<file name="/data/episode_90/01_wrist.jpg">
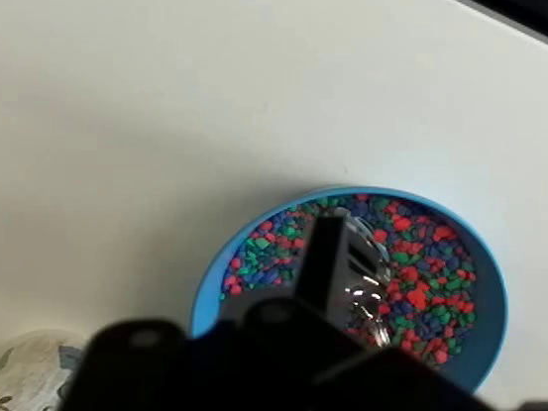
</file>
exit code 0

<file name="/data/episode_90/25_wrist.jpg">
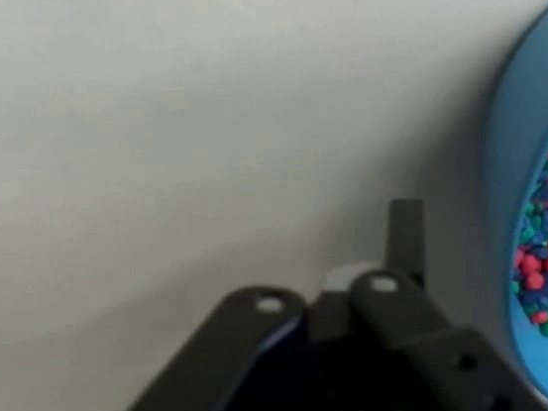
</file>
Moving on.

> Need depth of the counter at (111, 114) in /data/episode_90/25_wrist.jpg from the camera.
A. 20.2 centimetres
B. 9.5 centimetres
A
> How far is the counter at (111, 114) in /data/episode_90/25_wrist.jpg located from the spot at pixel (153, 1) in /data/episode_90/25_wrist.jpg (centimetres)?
3.2 centimetres
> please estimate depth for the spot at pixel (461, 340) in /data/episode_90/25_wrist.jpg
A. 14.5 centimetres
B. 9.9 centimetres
B
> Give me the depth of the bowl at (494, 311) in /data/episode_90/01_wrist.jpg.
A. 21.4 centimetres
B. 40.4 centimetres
B
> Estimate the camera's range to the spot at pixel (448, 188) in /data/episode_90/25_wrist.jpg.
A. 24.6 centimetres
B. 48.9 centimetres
A
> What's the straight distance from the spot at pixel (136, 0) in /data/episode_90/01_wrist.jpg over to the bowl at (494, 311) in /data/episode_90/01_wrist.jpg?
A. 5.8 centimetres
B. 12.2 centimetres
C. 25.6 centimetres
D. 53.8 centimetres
C
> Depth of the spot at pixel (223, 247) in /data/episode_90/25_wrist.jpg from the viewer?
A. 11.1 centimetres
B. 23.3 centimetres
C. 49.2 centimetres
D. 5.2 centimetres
B
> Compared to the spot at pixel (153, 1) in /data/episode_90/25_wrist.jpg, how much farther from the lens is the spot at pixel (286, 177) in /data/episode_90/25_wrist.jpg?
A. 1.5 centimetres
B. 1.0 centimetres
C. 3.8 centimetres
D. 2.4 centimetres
C
